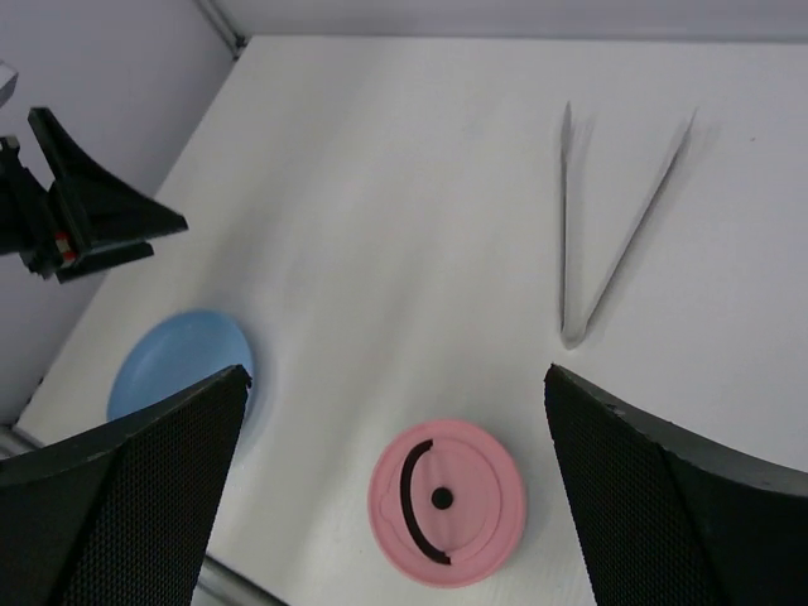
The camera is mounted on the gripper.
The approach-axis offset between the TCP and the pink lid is 0.047 m.
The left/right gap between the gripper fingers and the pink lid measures 0.038 m right.
